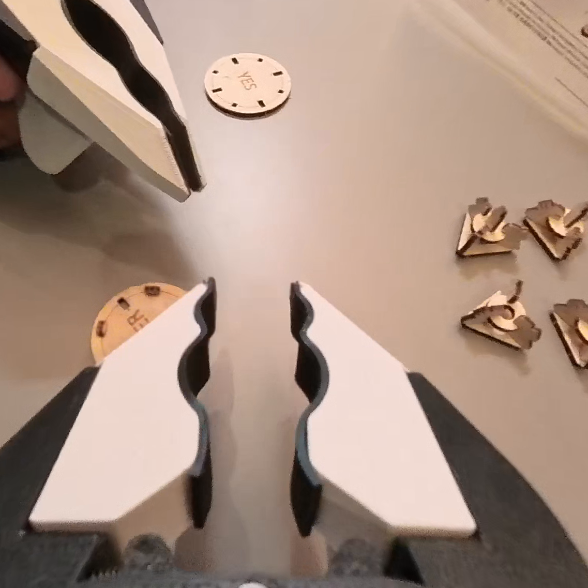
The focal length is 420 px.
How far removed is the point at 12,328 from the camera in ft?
0.587

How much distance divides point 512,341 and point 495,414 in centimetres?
3.6

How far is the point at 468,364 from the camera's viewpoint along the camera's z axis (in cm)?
19.9

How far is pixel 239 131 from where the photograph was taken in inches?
9.84

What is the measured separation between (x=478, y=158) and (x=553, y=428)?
0.504 ft

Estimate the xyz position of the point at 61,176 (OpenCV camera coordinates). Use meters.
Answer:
(-0.128, -0.063, 0.220)

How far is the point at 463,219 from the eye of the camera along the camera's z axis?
23.8cm

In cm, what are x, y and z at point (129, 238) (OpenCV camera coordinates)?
(-8.6, -2.7, 20.8)

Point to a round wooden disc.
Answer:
[124,323]

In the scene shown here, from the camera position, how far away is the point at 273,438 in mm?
172

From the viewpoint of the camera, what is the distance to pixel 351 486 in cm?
6.8

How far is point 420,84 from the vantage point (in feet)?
0.933

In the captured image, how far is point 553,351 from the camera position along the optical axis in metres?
0.207
